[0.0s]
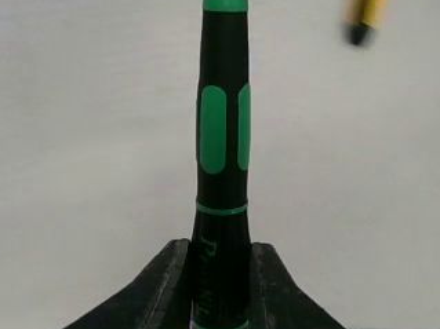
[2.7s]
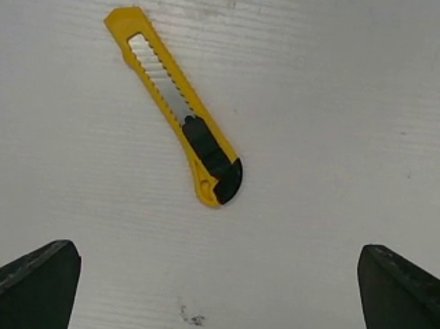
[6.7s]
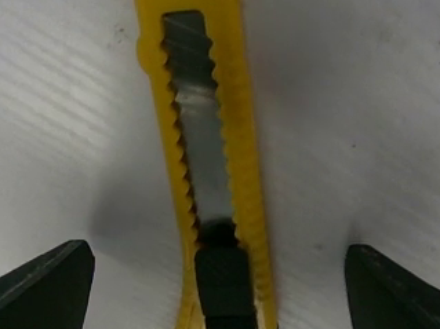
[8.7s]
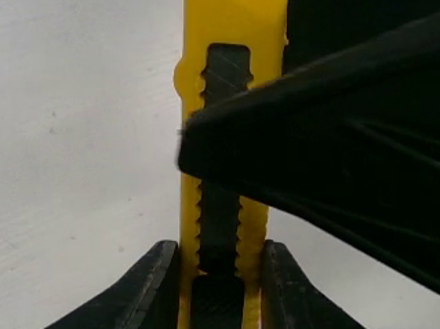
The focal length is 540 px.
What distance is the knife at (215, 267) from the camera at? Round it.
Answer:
Roughly 14 centimetres from the viewpoint.
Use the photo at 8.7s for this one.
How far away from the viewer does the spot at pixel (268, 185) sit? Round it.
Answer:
About 11 centimetres.
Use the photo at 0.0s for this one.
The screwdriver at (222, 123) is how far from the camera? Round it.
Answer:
Its depth is about 12 centimetres.
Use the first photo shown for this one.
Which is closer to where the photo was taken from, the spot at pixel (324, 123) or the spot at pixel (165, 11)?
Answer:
It's the spot at pixel (165, 11).
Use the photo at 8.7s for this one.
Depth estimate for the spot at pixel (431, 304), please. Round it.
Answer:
I'd say 35 centimetres.
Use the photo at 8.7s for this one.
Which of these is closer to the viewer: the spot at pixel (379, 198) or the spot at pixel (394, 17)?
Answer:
The spot at pixel (379, 198) is the nearer one.
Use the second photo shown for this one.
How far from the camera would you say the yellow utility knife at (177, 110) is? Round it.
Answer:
Estimated at 32 centimetres.
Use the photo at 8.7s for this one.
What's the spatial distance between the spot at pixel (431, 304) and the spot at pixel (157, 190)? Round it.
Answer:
Estimated: 21 centimetres.
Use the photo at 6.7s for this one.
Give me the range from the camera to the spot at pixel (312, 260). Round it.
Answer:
Its depth is about 15 centimetres.
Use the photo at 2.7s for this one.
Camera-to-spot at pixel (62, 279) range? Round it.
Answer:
I'd estimate 14 centimetres.
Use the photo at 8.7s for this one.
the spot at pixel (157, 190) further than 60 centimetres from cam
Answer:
no
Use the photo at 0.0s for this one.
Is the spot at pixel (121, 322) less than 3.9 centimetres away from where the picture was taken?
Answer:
no
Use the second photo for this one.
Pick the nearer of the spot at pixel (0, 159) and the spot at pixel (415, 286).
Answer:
The spot at pixel (415, 286).
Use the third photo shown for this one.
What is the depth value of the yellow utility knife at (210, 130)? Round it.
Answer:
Its depth is about 13 centimetres.
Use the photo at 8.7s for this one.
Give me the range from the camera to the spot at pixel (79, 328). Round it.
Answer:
Roughly 9 centimetres.
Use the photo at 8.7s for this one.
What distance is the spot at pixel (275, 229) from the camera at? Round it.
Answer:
About 31 centimetres from the camera.
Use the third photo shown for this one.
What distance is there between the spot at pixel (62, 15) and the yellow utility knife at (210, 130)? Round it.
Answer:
About 4 centimetres apart.
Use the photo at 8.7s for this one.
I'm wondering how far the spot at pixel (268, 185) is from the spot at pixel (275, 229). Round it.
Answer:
Just about 20 centimetres.
